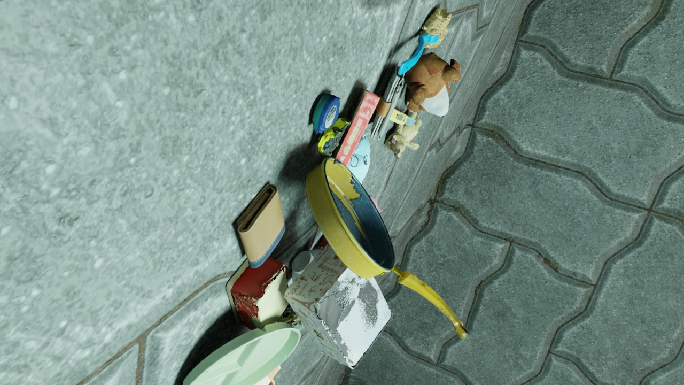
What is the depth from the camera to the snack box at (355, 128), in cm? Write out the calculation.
Edges: (373, 93), (341, 162)
Actual span across the view: about 13.2 cm
Span in pixels = sqrt((373 - 341)^2 + (162 - 93)^2) = 76 px
Focal length: about 490 px
Depth = focal length * actual span / span in pixels = 490 * 13.2 / 76 = 85.1 cm
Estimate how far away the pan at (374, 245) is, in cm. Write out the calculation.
Edges: (330, 157), (463, 339)
Actual span across the view: about 34.9 cm
Span in pixels = sqrt((463 - 330)^2 + (339 - 157)^2) = 225 px
Depth = focal length * actual span / span in pixels = 490 * 34.9 / 225 = 76.0 cm
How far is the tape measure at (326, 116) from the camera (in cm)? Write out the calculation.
Edges: (328, 93), (318, 134)
Actual span across the view: about 6.1 cm
Span in pixels = sqrt((328 - 318)^2 + (134 - 93)^2) = 42 px
Depth = focal length * actual span / span in pixels = 490 * 6.1 / 42 = 71.2 cm
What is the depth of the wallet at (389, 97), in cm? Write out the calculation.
Edges: (400, 68), (370, 137)
Actual span across the view: about 14.5 cm
Span in pixels = sqrt((400 - 370)^2 + (137 - 68)^2) = 75 px
Depth = focal length * actual span / span in pixels = 490 * 14.5 / 75 = 94.7 cm
